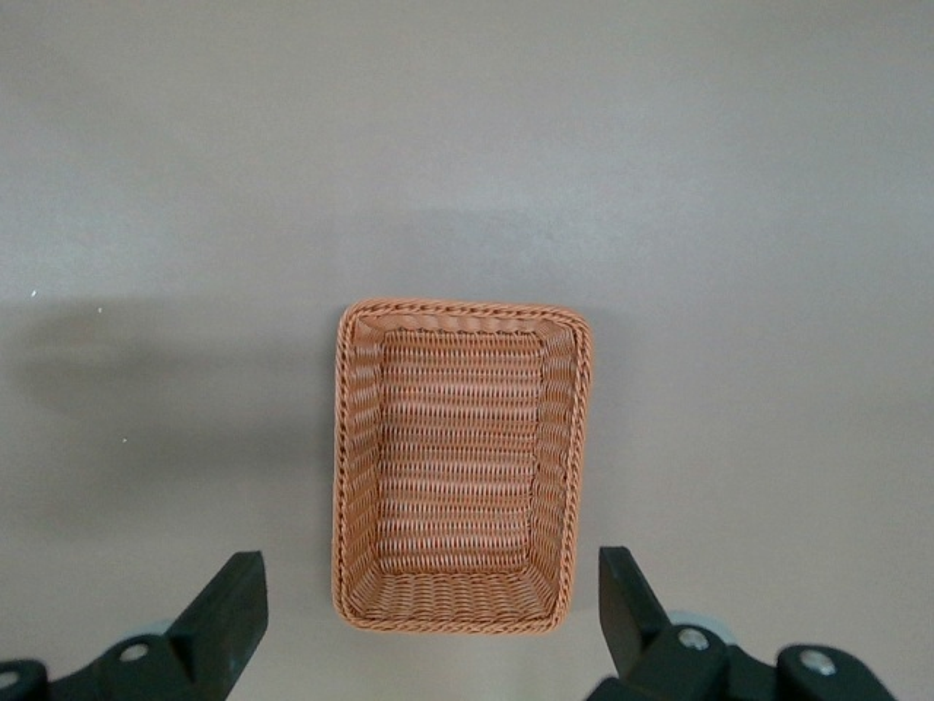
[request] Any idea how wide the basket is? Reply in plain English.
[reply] The real width of the basket is roughly 24.2 cm.
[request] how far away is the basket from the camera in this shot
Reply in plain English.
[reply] The distance between the lens and the basket is 61.2 cm.
